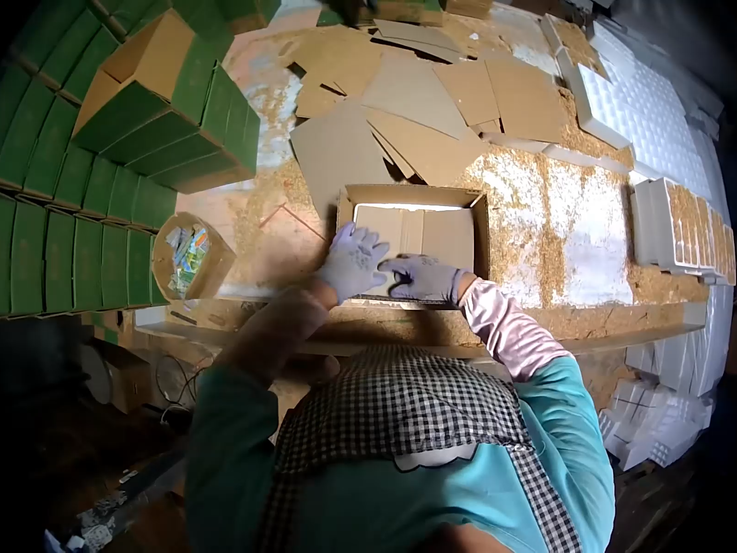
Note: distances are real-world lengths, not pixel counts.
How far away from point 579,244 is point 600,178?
24.9 cm

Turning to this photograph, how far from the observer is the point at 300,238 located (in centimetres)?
64.8

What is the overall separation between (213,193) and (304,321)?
1.815 ft

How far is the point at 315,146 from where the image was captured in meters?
0.601

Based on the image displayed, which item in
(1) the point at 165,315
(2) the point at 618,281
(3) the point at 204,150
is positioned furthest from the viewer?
(1) the point at 165,315

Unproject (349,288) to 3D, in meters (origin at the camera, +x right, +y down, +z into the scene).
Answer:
(-0.027, 0.018, 0.408)

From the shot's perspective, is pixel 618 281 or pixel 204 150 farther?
pixel 618 281

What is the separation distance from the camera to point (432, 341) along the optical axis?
74.5 centimetres

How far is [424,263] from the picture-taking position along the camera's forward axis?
1.449ft

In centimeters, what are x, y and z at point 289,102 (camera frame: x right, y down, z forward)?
(-22.7, -48.7, 66.6)

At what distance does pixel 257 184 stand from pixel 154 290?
1.332 feet

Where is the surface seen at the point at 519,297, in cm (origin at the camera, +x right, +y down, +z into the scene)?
(36.1, 5.1, 61.1)

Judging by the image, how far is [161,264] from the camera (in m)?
0.572

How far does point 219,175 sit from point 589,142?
1.007 metres

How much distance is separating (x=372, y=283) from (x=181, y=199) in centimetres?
65.9

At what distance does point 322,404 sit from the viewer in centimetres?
26.9

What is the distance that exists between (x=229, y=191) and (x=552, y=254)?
0.867 m

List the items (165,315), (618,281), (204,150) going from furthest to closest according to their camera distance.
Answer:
(165,315) → (618,281) → (204,150)

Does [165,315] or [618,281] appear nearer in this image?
[618,281]

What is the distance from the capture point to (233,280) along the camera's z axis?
0.652 metres

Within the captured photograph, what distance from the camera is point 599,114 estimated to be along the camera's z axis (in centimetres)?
46.9

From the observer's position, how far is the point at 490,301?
14.42 inches

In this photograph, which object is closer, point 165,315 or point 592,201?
point 592,201
